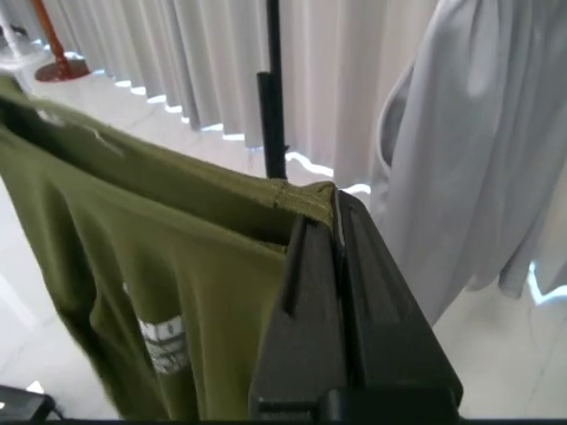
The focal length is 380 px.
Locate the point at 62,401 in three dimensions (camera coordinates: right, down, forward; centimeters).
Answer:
(-57.2, 49.1, 100.7)

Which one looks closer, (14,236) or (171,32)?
(14,236)

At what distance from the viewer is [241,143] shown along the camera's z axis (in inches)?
76.60

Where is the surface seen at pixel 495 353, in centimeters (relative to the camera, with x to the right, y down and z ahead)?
(58.2, 38.7, 102.6)

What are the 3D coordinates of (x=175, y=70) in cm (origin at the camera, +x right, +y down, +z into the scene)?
(-56.5, -74.8, 204.0)

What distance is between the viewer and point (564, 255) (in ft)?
3.500

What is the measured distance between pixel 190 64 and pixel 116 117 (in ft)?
2.216

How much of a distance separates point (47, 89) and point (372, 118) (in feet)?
7.692

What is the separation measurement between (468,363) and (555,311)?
350 mm

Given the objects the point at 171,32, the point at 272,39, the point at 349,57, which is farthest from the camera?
the point at 171,32

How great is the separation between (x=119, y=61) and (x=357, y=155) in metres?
1.830

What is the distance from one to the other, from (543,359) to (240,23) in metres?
1.510

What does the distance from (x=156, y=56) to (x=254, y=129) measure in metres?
0.793

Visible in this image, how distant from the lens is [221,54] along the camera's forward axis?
5.605 ft

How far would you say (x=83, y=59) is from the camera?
9.692 feet

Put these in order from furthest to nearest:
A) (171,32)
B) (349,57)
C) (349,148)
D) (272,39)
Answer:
(171,32), (349,148), (349,57), (272,39)

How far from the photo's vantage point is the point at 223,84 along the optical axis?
180.5 centimetres

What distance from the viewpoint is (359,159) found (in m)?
1.515

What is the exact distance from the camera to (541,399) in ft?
3.049

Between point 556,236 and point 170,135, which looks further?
point 170,135

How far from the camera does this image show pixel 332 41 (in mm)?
1298

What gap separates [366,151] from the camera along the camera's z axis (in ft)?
4.867

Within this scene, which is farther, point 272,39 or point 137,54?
point 137,54
